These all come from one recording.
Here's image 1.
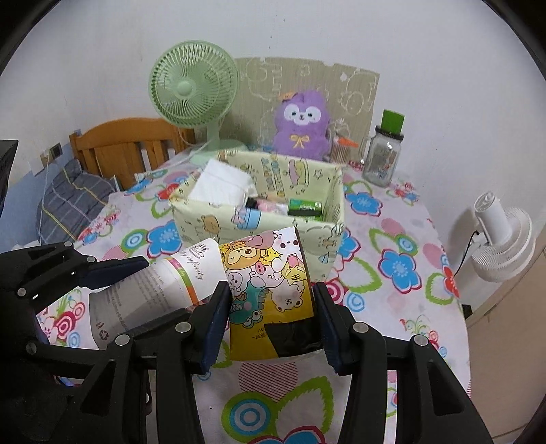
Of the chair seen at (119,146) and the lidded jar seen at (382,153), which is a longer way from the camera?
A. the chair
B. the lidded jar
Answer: A
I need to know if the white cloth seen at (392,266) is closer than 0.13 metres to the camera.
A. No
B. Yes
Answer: A
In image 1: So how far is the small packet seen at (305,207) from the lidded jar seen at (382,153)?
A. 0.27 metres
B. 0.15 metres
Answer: A
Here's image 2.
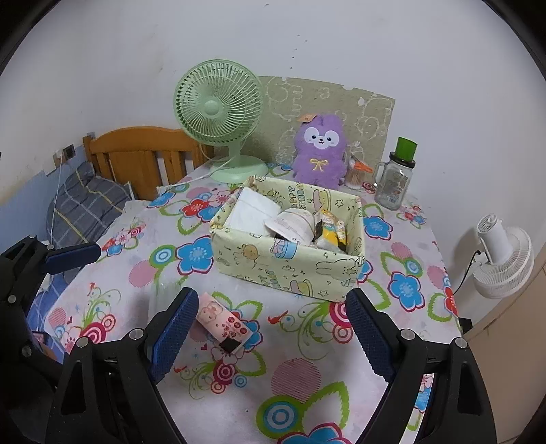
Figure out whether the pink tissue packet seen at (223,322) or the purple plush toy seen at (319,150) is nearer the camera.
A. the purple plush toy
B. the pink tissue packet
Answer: B
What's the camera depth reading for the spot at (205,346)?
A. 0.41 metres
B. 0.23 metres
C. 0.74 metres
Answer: B
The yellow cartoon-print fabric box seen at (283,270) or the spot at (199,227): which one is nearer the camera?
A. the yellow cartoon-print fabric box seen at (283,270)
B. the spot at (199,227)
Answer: A
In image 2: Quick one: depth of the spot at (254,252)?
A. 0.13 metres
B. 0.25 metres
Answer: B
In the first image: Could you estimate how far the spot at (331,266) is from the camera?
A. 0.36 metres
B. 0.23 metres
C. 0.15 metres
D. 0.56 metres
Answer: B
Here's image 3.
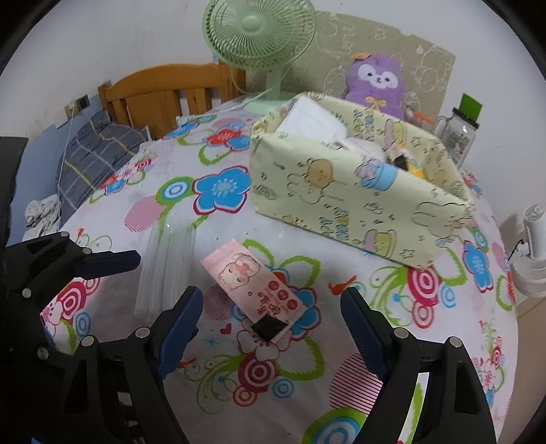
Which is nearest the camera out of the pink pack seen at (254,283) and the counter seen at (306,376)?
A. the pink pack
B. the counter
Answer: B
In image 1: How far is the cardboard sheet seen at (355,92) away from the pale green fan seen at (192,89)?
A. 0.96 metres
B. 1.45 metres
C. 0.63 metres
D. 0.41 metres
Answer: D
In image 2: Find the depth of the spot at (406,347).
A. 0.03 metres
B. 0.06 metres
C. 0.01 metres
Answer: B
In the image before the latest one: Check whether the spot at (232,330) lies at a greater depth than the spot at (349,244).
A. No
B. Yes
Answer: A
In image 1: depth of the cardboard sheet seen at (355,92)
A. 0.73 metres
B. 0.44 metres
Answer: B
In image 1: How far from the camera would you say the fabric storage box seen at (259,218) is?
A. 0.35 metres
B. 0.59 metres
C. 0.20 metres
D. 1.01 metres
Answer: C
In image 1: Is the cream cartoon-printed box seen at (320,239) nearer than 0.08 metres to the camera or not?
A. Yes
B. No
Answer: B
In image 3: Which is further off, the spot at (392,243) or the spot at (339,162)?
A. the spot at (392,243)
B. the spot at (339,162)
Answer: A
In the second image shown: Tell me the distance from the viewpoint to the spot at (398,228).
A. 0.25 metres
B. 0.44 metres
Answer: B
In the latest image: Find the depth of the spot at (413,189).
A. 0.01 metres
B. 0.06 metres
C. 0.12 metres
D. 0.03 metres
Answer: C
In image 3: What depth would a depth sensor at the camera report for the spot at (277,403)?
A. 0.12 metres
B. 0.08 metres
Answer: A
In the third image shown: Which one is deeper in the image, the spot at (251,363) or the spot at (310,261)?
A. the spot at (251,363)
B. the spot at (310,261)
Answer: B
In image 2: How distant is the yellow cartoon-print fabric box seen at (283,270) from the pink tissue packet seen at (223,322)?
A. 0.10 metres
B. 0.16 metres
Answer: A
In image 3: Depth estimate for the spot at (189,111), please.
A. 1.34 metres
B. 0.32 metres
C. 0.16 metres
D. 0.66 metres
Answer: D
